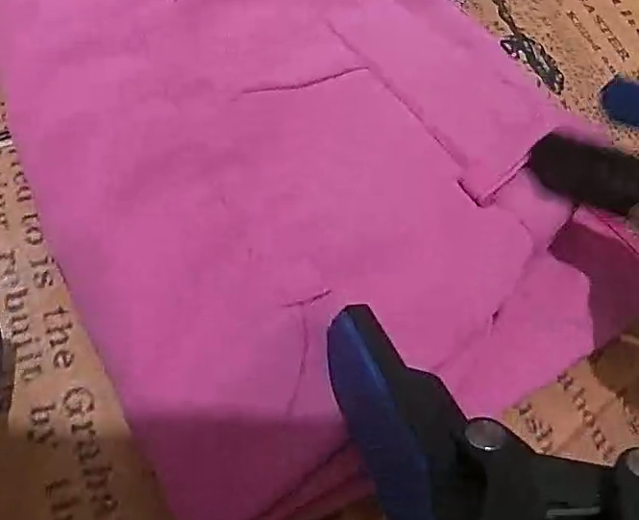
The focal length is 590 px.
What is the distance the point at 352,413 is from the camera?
10.6 centimetres

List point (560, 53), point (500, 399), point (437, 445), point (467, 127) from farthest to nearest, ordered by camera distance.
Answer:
point (560, 53) → point (467, 127) → point (500, 399) → point (437, 445)

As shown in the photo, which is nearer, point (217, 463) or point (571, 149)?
point (217, 463)

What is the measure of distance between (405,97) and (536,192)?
47mm

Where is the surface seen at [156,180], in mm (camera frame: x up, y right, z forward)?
(18, -37, 131)

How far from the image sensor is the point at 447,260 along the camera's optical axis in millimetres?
143

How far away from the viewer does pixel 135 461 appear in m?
0.112

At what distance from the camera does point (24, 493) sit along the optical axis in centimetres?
10.2

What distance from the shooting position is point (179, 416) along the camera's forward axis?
0.112 meters

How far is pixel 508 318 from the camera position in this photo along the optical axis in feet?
0.493

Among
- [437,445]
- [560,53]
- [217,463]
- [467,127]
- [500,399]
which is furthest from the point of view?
[560,53]

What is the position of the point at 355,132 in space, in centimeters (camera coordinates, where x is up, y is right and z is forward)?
(3.3, 1.0, 15.4)

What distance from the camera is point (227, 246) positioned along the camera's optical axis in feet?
0.421

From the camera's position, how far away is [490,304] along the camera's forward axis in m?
0.142

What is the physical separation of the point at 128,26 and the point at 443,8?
115 millimetres

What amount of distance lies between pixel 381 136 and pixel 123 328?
83 millimetres

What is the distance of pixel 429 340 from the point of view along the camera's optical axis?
0.133 meters

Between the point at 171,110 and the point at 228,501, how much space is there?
0.305 feet

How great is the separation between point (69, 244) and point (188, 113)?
1.74 inches

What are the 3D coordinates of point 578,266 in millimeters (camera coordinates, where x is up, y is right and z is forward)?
(-5, 79, 166)

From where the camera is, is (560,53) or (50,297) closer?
(50,297)

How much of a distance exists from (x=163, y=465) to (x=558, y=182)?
4.86 inches

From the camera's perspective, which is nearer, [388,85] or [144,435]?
[144,435]
